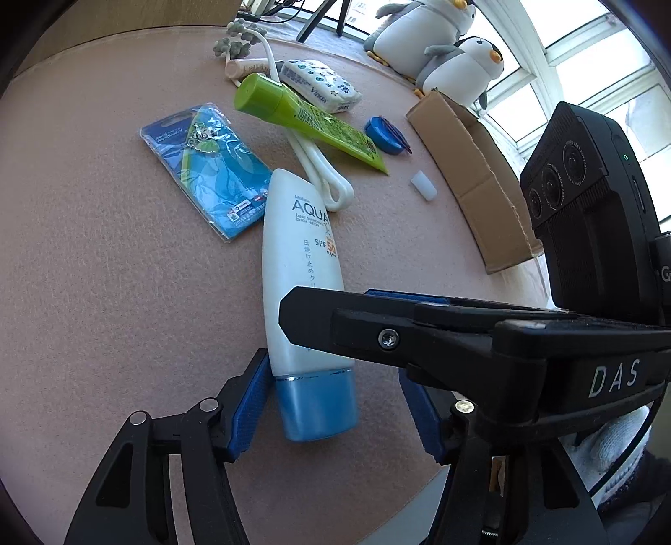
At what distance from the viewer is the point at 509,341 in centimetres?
3.3

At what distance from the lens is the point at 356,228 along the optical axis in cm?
18.4

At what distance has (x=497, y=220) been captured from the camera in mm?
248

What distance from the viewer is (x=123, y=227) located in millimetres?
101

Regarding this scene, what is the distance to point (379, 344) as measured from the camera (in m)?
0.065

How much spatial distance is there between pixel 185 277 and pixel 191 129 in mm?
105

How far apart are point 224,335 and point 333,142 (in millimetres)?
147

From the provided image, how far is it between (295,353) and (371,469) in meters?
0.099

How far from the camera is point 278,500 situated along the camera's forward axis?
0.099 m

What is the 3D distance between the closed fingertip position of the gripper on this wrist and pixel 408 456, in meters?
0.098

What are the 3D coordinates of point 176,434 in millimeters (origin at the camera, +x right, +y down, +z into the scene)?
(-51, 47, 60)

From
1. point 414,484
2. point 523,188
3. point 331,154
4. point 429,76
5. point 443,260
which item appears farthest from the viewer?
point 429,76

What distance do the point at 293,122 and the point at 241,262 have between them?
3.70 inches

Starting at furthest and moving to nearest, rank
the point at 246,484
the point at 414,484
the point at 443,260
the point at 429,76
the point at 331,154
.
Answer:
the point at 429,76 → the point at 443,260 → the point at 331,154 → the point at 414,484 → the point at 246,484

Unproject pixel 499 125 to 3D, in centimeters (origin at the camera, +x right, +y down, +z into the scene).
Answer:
(84.4, -83.1, 94.8)

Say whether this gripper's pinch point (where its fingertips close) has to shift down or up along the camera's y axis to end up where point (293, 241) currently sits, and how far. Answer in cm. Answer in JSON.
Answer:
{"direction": "up", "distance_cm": 5.6}

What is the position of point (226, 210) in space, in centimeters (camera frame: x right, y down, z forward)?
(-6.2, -4.2, 13.1)

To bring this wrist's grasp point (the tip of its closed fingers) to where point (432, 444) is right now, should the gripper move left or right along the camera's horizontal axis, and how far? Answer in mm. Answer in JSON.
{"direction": "right", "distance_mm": 31}

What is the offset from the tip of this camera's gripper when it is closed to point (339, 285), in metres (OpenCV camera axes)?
(0.002, -0.035, 0.001)

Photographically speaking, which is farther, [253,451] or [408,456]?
[408,456]

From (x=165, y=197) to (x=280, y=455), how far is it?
0.507ft

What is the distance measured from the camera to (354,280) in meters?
0.168

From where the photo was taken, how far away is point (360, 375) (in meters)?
0.148

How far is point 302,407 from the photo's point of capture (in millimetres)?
99

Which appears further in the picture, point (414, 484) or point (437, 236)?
point (437, 236)

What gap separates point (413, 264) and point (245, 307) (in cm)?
13.7
